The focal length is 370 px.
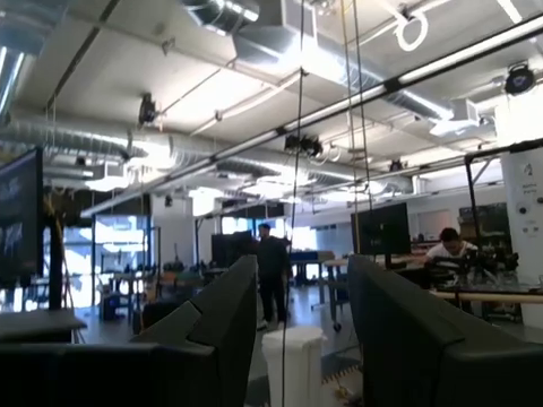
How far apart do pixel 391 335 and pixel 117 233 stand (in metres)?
5.713

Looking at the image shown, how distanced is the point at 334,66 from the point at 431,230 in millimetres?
3456

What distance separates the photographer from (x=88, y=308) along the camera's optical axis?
16.363 feet

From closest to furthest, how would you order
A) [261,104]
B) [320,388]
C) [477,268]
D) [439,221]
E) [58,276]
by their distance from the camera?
[58,276]
[320,388]
[477,268]
[261,104]
[439,221]

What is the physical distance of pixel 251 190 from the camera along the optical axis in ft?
18.992

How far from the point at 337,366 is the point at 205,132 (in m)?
3.373

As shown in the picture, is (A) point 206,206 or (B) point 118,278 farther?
(A) point 206,206

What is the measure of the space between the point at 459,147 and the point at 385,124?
1.641 metres

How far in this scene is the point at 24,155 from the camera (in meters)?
1.113

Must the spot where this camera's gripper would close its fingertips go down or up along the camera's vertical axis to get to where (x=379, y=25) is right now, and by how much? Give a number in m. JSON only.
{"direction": "up", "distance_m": 1.551}

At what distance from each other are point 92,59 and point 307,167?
3379 millimetres

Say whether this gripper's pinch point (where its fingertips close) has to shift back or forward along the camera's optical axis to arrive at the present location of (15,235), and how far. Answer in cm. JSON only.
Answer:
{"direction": "forward", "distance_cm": 99.1}

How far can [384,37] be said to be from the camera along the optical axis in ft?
10.739

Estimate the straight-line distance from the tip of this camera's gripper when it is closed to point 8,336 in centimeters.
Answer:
117.5

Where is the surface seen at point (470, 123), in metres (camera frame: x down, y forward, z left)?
(-0.958, 4.374, -2.388)

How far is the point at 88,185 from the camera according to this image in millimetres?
5275

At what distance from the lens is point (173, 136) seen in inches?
194.41

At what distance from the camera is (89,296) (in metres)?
5.021

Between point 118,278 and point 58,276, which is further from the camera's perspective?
point 118,278

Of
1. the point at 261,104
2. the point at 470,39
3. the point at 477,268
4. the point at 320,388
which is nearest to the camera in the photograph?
the point at 320,388

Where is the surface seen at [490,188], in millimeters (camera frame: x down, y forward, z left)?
(-214, 5116, -3085)

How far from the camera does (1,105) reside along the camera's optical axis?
3405 millimetres

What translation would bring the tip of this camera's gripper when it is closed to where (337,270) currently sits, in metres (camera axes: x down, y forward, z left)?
(0.896, 4.861, -0.890)

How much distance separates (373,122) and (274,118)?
1317 millimetres

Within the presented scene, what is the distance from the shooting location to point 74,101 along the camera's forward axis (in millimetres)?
4074

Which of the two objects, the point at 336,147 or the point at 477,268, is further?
the point at 336,147

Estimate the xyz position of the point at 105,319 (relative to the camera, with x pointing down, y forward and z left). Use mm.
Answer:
(1602, 5026, 2287)
